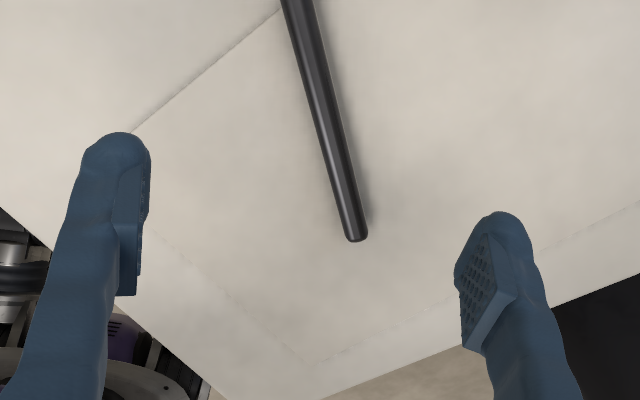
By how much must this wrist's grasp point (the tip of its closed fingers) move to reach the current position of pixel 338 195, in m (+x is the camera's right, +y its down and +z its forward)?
(0.012, -0.006, 0.106)

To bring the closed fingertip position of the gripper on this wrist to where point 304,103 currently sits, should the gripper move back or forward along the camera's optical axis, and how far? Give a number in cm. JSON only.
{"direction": "forward", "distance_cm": 9.3}

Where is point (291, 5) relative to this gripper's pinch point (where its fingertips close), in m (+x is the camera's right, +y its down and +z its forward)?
(-0.011, -0.091, 0.055)

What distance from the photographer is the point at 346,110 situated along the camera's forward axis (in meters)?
0.231

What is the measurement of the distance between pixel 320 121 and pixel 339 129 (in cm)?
1.1

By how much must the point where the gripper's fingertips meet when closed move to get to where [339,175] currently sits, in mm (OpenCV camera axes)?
(12, -17, 99)

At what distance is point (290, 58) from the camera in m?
0.216

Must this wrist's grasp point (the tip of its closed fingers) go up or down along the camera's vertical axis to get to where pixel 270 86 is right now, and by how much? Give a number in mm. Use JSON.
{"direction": "up", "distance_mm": 64}

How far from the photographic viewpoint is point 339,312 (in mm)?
308

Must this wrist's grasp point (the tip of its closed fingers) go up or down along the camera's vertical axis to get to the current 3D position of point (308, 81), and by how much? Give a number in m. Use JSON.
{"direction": "up", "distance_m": 0.062}

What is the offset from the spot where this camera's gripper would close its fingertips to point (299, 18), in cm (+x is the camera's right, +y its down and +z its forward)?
(-0.8, -8.6, 5.7)

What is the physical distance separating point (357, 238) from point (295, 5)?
0.133 meters

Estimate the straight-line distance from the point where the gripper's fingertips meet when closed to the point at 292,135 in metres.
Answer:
0.110

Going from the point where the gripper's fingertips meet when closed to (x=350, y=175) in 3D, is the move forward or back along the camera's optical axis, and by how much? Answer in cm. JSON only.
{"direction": "forward", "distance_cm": 10.0}

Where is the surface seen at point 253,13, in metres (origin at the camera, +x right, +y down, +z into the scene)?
(-0.033, -0.092, 0.208)

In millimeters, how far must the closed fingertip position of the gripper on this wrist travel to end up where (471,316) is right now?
55

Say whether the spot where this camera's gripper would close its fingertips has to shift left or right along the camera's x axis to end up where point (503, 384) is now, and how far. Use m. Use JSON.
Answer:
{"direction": "right", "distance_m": 0.042}

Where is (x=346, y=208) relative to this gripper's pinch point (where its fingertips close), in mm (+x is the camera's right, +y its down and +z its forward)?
(17, 1, 110)

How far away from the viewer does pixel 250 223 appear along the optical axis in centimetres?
26.7
